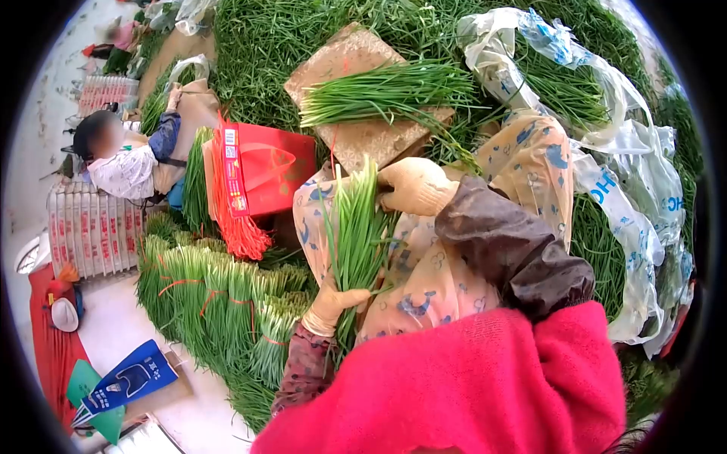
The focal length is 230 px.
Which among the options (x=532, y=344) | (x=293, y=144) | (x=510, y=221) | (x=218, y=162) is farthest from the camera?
(x=293, y=144)

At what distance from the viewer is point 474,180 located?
0.278m

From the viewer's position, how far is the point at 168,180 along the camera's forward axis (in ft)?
2.786

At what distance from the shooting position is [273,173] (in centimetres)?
68.7

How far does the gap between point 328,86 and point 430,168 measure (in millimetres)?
431

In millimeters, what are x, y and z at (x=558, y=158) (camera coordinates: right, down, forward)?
(326, -115, 254)

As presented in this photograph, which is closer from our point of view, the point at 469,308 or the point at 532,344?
the point at 532,344

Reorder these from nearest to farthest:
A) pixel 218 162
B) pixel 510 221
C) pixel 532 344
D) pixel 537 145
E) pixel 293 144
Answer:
1. pixel 532 344
2. pixel 510 221
3. pixel 537 145
4. pixel 218 162
5. pixel 293 144

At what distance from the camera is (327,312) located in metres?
0.350

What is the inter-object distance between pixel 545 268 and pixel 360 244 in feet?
0.855

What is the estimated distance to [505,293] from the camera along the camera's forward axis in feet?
0.798

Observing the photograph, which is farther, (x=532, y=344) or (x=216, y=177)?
(x=216, y=177)

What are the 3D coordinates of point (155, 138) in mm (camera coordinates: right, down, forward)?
(-903, -407, 678)

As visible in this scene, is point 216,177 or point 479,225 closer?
point 479,225

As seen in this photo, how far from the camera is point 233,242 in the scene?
1.968ft

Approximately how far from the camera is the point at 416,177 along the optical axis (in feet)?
0.978

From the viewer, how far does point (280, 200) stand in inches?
27.88

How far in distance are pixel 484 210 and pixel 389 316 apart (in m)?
0.185

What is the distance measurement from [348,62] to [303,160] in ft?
1.310

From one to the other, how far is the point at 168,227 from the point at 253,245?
0.899 meters

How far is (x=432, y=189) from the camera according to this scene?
0.287 meters

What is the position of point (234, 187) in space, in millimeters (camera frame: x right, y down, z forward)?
(-333, -114, 564)

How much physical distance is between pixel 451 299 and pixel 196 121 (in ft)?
4.110
